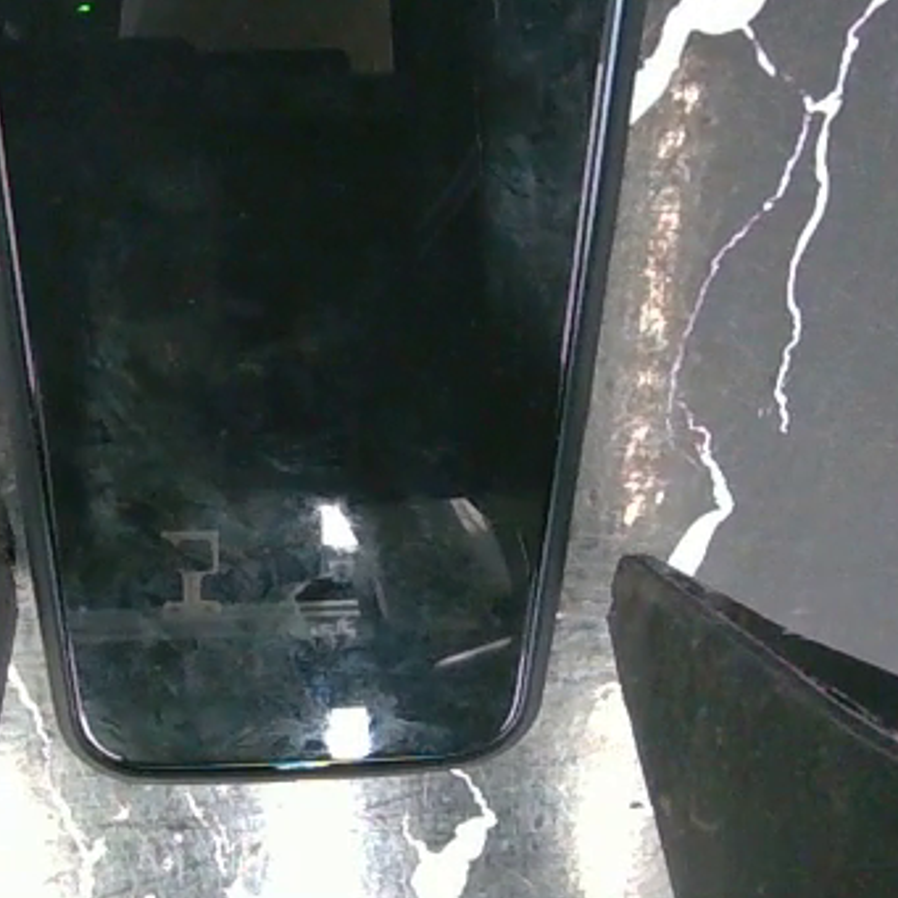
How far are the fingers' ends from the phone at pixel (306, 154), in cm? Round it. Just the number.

6

